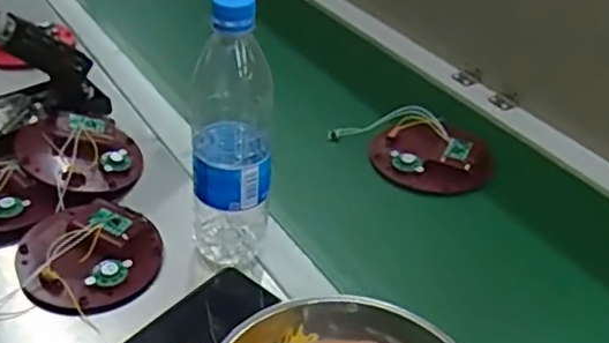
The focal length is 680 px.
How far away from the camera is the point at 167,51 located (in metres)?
1.270

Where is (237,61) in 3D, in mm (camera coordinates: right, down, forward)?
(-49, -79, 498)

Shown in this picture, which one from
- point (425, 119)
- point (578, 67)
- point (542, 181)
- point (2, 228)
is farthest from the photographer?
point (578, 67)

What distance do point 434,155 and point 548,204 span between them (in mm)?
304

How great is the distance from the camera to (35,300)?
0.541 meters

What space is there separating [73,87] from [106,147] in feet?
0.407

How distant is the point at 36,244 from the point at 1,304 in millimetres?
68

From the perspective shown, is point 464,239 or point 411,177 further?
point 464,239

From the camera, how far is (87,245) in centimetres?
56.5

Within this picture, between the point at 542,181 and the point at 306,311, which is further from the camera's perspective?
the point at 542,181

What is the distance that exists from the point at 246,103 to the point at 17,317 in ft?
0.838

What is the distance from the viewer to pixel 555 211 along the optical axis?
3.056ft

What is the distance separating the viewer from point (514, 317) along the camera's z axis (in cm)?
100.8

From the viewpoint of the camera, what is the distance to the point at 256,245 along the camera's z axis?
594 millimetres

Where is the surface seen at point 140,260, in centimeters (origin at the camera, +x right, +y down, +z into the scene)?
(-13.9, 7.5, 56.5)

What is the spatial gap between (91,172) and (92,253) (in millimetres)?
115

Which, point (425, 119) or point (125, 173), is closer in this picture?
point (125, 173)

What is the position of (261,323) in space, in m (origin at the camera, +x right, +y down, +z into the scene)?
(-0.032, 0.111, 0.493)

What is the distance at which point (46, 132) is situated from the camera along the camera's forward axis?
67.8 cm

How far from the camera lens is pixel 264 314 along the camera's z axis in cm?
49.7

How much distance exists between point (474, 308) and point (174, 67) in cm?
69.7

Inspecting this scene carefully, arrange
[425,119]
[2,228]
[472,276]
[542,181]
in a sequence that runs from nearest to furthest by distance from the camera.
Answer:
[2,228], [425,119], [542,181], [472,276]

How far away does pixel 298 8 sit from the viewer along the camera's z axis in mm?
1175
